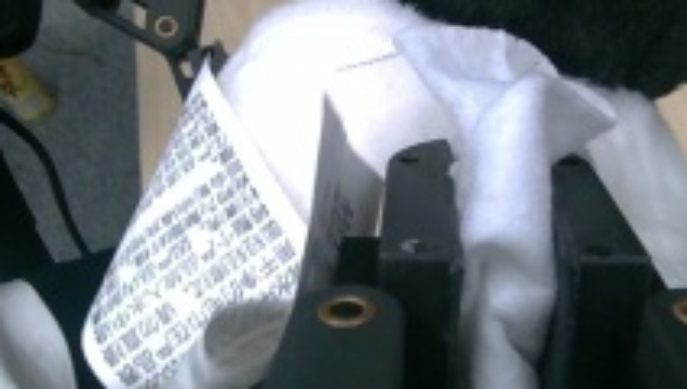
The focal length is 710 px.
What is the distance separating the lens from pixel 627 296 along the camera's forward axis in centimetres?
7.2

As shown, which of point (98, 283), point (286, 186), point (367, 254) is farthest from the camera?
point (98, 283)

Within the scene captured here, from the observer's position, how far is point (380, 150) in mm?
112

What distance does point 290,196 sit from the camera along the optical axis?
0.113 meters

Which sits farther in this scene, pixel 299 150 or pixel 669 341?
pixel 299 150

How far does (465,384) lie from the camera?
8.1cm

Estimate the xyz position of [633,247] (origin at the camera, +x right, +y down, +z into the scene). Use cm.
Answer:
(3.1, 0.6, 7.3)

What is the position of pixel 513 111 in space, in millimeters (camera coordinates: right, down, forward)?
(21, -10, 86)

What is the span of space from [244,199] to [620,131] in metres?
0.062

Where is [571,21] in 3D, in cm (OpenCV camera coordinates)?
(4.2, -3.2, 12.4)

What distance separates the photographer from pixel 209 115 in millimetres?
136

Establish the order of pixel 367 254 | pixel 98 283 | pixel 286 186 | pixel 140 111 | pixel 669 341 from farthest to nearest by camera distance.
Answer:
pixel 98 283 > pixel 140 111 > pixel 286 186 > pixel 367 254 > pixel 669 341

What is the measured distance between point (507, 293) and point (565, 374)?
0.41 inches

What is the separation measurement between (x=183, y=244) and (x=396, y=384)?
7.3 centimetres

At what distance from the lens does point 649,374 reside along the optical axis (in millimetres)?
65

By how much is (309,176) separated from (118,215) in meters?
1.133

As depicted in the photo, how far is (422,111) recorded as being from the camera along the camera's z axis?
0.111m

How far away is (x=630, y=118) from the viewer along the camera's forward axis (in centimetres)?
11.2

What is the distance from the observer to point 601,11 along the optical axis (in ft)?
0.401

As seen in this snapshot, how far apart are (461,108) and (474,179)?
0.039 ft

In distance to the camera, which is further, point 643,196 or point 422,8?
point 422,8
